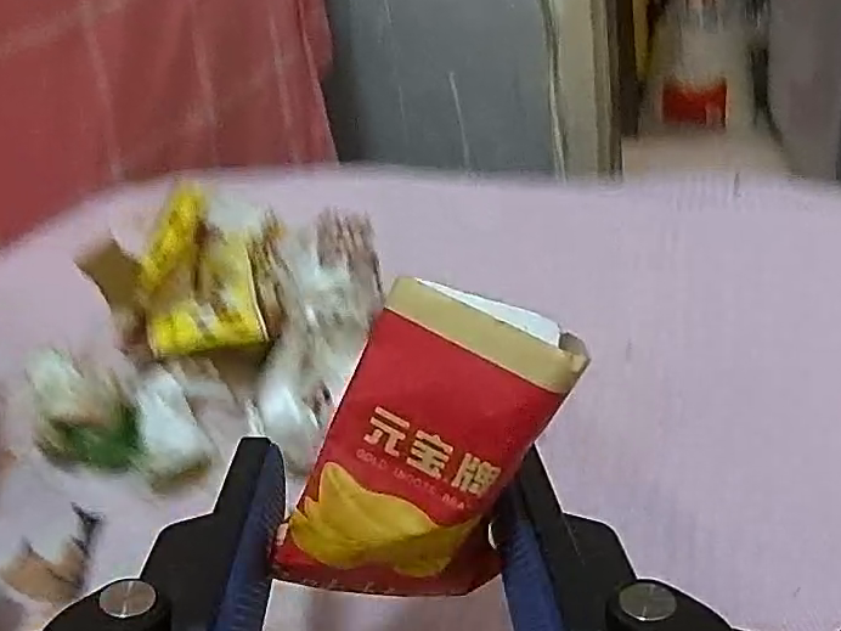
<question>I'm curious how wide the red chip packet at column 459, row 378 is. (Unit: inches)</question>
<answer>0.9 inches</answer>
<question>What's the depth of the red chip packet at column 459, row 378 in this frame, in inches?</question>
<answer>3.5 inches</answer>
